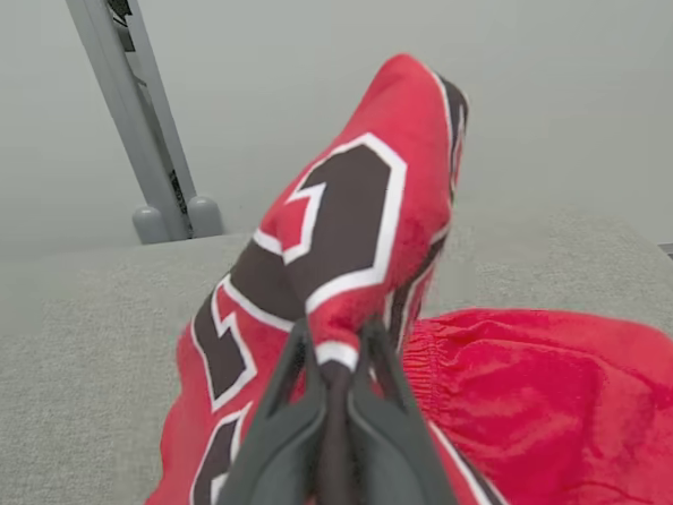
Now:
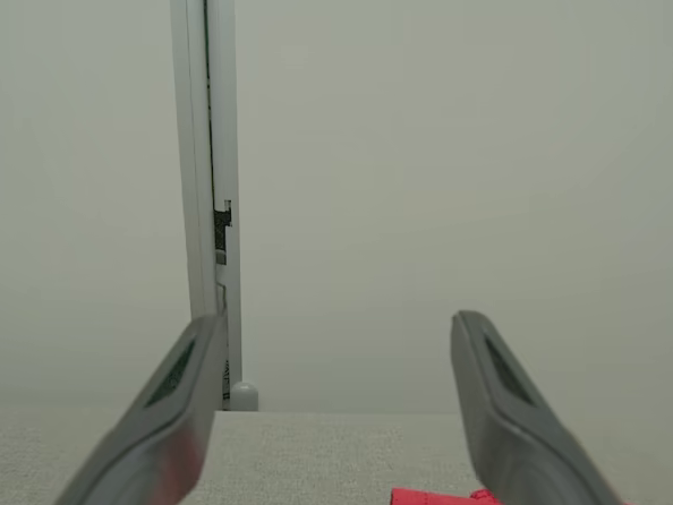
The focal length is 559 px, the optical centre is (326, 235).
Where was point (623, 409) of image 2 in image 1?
[616, 164]
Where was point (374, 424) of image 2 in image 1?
hidden
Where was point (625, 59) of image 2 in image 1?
out of view
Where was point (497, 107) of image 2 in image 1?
out of view
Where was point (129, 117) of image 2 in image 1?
out of view
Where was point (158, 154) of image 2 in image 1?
out of view
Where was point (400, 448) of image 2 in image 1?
hidden
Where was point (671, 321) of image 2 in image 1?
out of view
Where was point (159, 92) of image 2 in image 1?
out of view
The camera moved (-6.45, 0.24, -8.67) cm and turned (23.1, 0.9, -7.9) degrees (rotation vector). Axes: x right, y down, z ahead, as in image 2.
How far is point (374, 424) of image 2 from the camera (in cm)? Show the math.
Same point in image 1: hidden, so can't triangulate
Depth ≈ 46.0 cm
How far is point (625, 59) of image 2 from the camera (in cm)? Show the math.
Same point in image 1: out of view, so can't triangulate
Depth ≈ 62.7 cm
